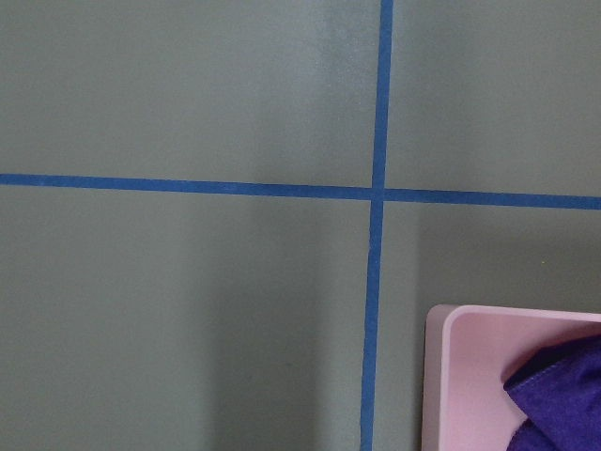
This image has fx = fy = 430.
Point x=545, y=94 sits 13.3 inches from the camera.
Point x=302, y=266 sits 13.7 inches from the camera.
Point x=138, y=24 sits 15.0 inches from the camera.
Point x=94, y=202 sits 14.6 inches from the camera.
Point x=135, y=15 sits 15.0 inches from the camera.
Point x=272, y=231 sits 13.9 inches from the camera.
